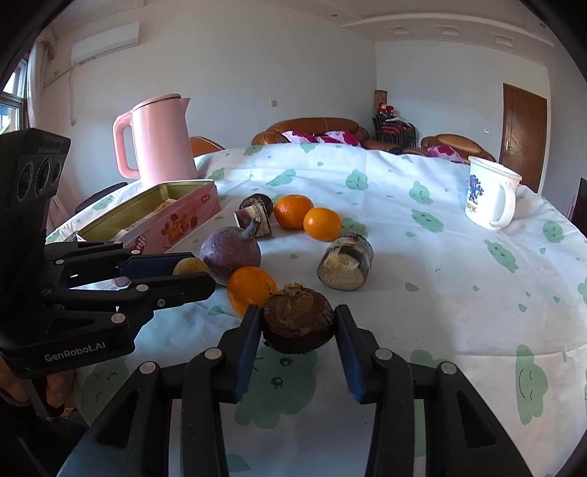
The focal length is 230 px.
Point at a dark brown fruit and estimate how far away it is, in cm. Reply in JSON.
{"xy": [298, 317], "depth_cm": 10.5}
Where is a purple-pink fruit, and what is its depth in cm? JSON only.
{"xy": [229, 249], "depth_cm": 16.1}
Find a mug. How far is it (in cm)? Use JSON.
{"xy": [484, 188], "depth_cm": 23.2}
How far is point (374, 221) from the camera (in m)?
0.270
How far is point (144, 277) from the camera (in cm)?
13.1
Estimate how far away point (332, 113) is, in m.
3.175
